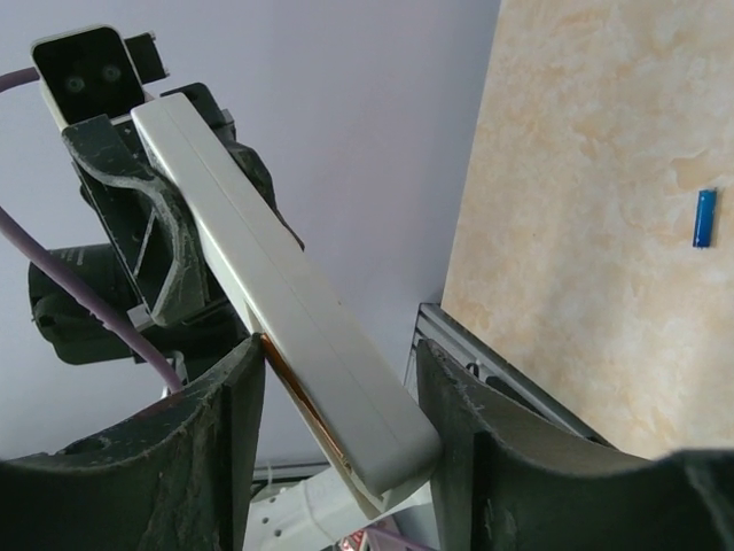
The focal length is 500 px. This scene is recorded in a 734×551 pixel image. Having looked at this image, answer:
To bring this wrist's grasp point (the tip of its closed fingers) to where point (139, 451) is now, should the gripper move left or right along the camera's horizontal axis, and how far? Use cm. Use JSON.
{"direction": "left", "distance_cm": 2.4}

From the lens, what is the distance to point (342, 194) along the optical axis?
0.703 metres

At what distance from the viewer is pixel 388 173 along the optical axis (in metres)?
0.715

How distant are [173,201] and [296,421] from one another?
2.285 ft

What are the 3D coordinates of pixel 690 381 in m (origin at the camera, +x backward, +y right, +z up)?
(-0.384, 0.250, -0.082)

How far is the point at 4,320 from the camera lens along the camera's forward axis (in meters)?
0.611

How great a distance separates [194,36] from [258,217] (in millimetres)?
548

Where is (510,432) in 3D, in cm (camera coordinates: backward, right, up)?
(-8.1, 2.3, -2.5)

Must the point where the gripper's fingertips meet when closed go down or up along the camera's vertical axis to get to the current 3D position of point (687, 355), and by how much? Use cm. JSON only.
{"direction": "down", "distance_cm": 4.1}

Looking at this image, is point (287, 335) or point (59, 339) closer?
point (287, 335)

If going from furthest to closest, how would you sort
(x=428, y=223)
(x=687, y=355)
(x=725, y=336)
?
(x=428, y=223)
(x=687, y=355)
(x=725, y=336)

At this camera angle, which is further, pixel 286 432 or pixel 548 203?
pixel 286 432

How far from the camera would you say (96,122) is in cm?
21.8

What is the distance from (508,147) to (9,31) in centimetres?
57.3

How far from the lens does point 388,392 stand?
10.9 centimetres

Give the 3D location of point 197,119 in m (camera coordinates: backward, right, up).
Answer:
(-0.161, -0.055, 0.051)

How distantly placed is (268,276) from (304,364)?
0.086 feet

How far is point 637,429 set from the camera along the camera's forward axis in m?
0.426

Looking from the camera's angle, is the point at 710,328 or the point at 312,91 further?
the point at 312,91

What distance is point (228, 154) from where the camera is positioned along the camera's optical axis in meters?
0.152

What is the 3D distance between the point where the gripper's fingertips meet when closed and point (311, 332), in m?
0.033

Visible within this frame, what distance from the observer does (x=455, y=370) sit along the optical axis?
115 mm

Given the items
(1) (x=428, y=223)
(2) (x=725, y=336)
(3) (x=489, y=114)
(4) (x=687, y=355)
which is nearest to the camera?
(2) (x=725, y=336)

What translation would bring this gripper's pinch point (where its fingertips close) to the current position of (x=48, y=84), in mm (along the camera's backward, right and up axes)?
(-84, -145, 113)

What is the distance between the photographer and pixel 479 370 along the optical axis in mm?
640

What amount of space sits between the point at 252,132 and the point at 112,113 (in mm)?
399

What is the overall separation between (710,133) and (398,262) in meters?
0.451
